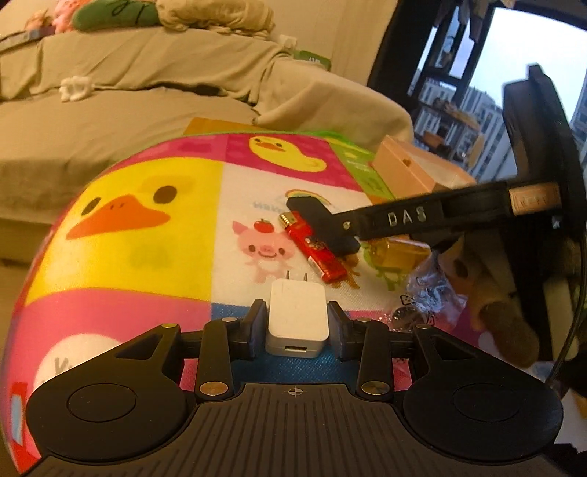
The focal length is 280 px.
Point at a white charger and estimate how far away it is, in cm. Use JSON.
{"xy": [298, 318], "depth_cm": 13.5}
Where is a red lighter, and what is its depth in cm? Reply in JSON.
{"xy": [323, 260], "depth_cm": 21.9}
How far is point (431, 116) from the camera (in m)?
2.366
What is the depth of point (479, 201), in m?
0.118
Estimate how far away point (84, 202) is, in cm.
23.2
